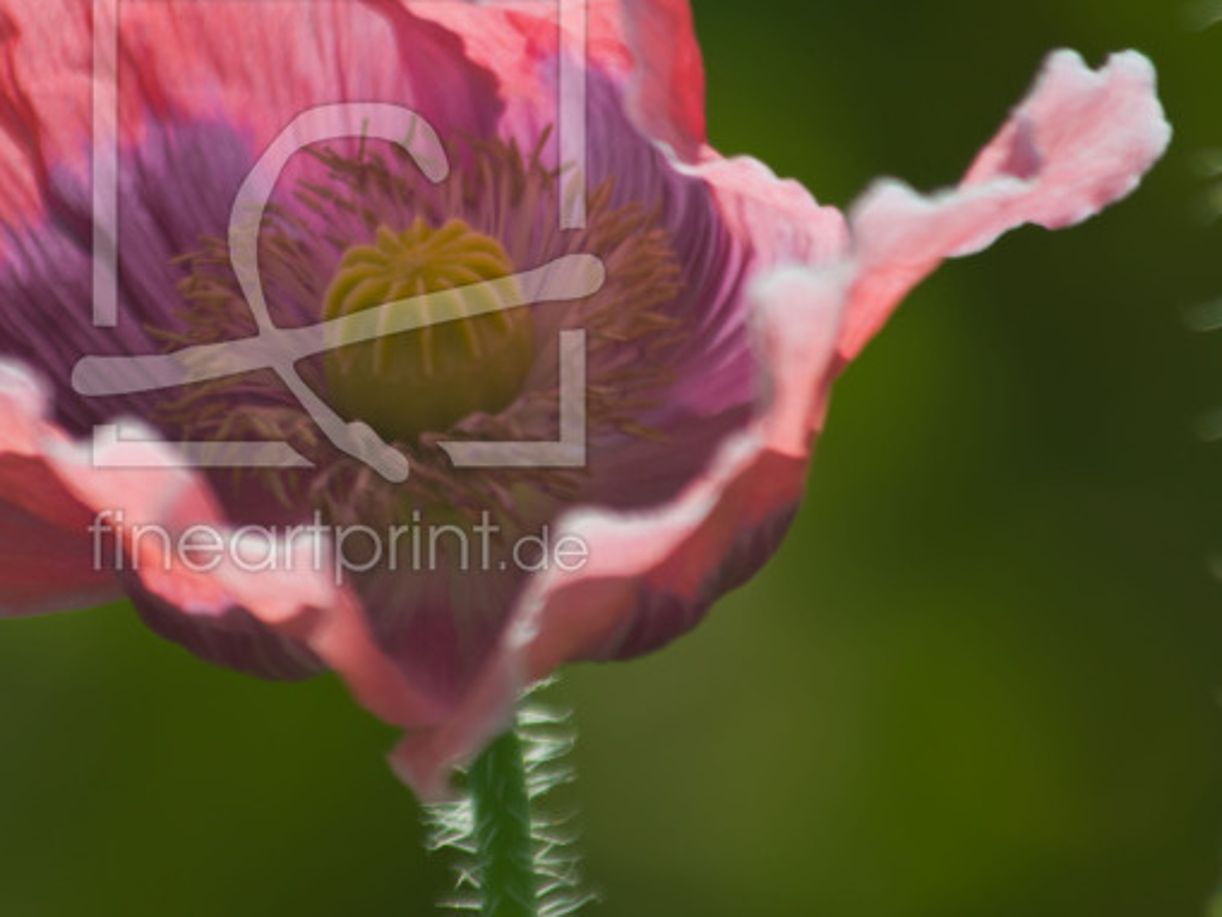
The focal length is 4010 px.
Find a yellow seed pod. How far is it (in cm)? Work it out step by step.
Position in the image: (426, 330)
Opposite edges: (380, 433), (471, 229)
Apparent size = √((471 - 380)² + (433 - 229)²) = 223 px
Physical size ≈ 1.5 cm
Distance from the camera = focal length × physical size / apparent size = 4010 × 1.5 / 223 = 27.0 cm
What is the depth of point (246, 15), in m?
0.27
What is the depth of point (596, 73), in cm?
26.4
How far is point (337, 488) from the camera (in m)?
0.27
